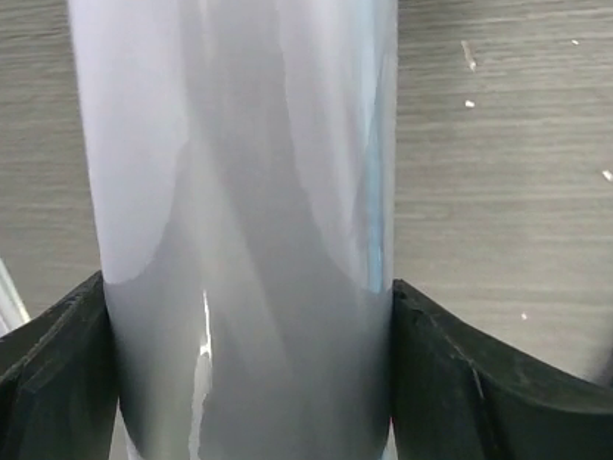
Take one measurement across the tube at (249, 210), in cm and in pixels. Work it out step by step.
Actual span ~ 5.7 cm
Endpoints: (95, 210), (391, 210)
Span in the image = 391 - 95 = 296 px
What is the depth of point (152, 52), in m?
0.09
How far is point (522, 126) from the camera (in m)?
0.20
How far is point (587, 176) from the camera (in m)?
0.21
